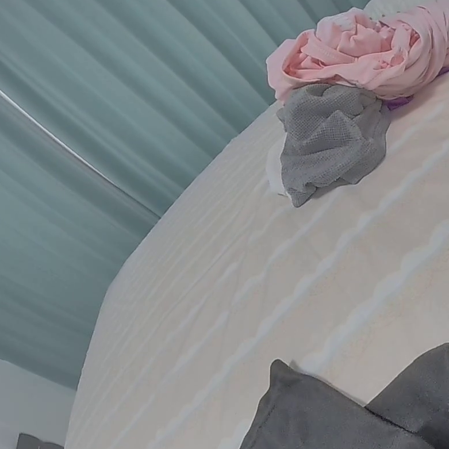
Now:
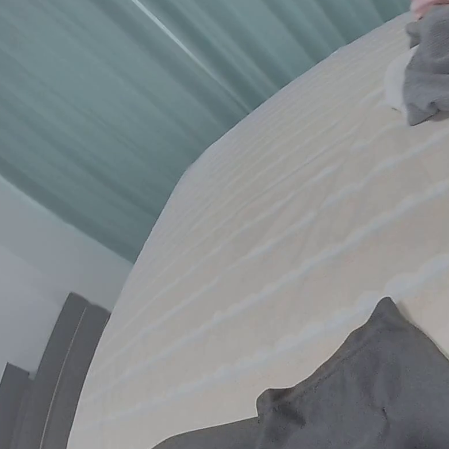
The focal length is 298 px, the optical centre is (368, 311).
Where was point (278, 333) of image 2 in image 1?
[216, 438]
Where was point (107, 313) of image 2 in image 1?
[59, 448]
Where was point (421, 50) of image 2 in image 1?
[289, 136]
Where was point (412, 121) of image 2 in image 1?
[296, 203]
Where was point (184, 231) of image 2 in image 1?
[116, 352]
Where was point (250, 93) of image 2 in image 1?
[159, 198]
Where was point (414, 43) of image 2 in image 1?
[285, 129]
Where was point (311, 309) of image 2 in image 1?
[240, 408]
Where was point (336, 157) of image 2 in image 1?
[238, 252]
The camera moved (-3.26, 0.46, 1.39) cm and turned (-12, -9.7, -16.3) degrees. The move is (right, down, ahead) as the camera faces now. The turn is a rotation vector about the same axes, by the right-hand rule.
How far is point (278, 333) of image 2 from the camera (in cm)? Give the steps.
In image 1: (216, 438)
Lens distortion: too large to triangulate
Depth ~ 26.3 cm
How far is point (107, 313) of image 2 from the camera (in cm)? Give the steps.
In image 1: (59, 448)
Lens distortion: too large to triangulate
Depth ~ 175.3 cm
